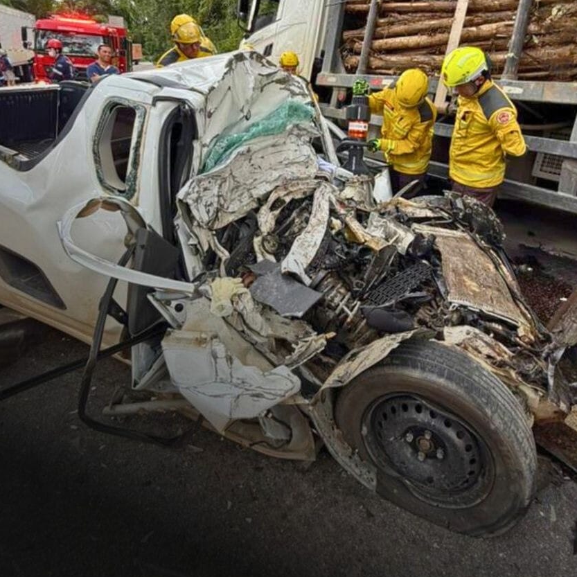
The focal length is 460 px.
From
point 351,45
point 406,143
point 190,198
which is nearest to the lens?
point 190,198

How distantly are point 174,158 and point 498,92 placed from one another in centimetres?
279

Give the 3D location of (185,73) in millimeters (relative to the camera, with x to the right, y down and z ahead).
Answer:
(-578, -1221, 2667)

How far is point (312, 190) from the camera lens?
8.33ft

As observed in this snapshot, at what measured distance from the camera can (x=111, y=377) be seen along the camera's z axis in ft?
9.41

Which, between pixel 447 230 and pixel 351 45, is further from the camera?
pixel 351 45

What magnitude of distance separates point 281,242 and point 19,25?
3378cm

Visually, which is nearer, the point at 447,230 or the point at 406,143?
the point at 447,230

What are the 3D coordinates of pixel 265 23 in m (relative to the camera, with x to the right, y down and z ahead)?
(-0.34, -4.06, 7.18)

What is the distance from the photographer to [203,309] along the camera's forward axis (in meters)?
2.02

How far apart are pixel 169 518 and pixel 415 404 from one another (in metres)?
1.17

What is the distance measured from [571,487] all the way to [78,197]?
280 centimetres

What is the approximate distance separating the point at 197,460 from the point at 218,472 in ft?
0.44

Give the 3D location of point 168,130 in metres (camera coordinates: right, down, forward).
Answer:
(-0.58, -0.76, 2.27)

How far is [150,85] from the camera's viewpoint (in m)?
2.39

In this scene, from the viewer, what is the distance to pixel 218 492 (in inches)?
84.2

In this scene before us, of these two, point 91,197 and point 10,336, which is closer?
point 91,197

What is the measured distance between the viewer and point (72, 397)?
8.89 feet

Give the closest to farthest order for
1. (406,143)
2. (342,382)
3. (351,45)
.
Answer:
(342,382), (406,143), (351,45)

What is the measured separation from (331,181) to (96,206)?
4.21 ft

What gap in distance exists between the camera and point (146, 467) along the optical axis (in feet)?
7.42

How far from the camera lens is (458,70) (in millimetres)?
3632

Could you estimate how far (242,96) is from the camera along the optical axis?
2775 mm
